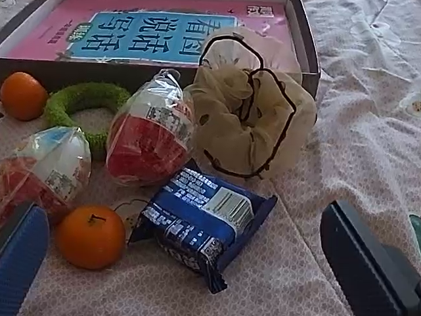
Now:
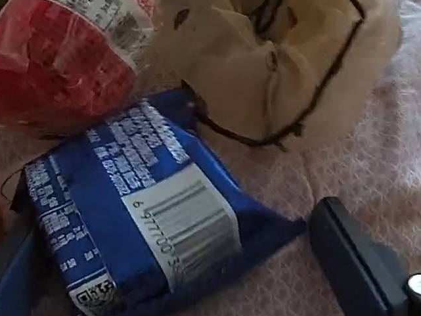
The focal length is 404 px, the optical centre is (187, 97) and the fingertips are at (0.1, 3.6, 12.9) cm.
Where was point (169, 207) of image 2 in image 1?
[221, 206]
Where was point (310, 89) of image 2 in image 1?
[271, 148]
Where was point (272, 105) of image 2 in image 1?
[253, 157]
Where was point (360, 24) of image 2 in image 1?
[293, 114]
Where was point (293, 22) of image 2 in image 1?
[260, 115]
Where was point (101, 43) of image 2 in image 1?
[172, 138]
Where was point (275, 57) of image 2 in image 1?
[252, 135]
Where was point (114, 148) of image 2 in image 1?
[183, 190]
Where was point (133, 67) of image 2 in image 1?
[186, 149]
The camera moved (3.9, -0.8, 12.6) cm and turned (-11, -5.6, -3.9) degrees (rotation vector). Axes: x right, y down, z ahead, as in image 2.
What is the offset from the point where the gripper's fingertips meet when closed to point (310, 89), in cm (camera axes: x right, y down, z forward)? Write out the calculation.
Same point in image 1: (271, 148)
Lens distortion: too large to triangulate
Depth ≈ 12.0 cm
Right of the camera ≈ 3.8 cm
Down from the camera ≈ -0.2 cm
Offset = (right, down, depth) − fingertips = (3.8, -0.2, 12.0) − (0.1, 3.6, 12.9) = (3.7, -3.8, -0.9) cm
Would the fingertips close on that exact spot? no
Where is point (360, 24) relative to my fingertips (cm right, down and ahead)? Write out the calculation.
Same point in image 1: (293, 114)
Lens distortion: too large to triangulate
Depth ≈ 12.1 cm
Right of the camera ≈ 5.6 cm
Down from the camera ≈ -2.3 cm
Offset = (right, down, depth) − fingertips = (5.6, -2.3, 12.1) − (0.1, 3.6, 12.9) = (5.5, -5.9, -0.8) cm
Would the fingertips close on that exact spot? no
